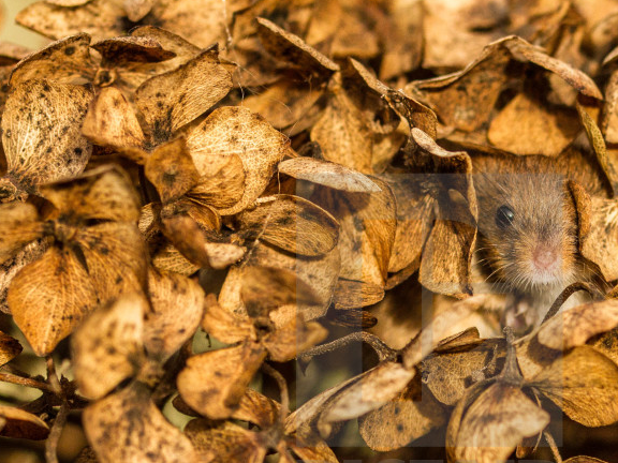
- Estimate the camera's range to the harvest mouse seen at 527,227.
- 0.110 m
